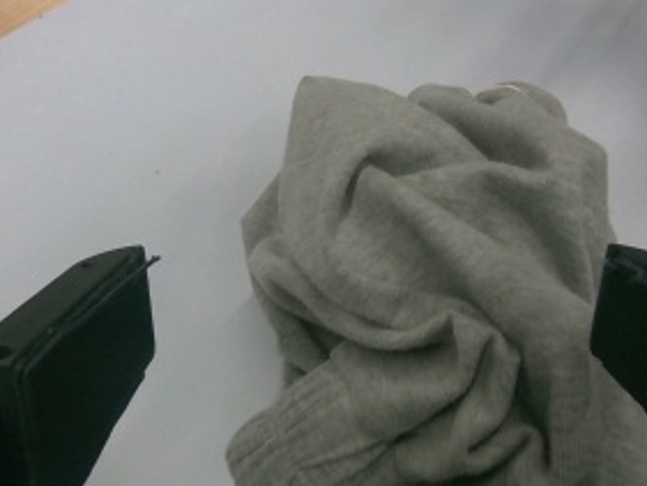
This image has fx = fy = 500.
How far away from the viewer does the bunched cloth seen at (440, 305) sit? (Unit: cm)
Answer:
12.9cm.
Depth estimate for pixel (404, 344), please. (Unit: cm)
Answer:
12.8cm.
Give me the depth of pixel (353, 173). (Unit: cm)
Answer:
14.3cm.
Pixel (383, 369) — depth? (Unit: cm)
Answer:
13.4cm.
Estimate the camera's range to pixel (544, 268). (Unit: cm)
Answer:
12.5cm.
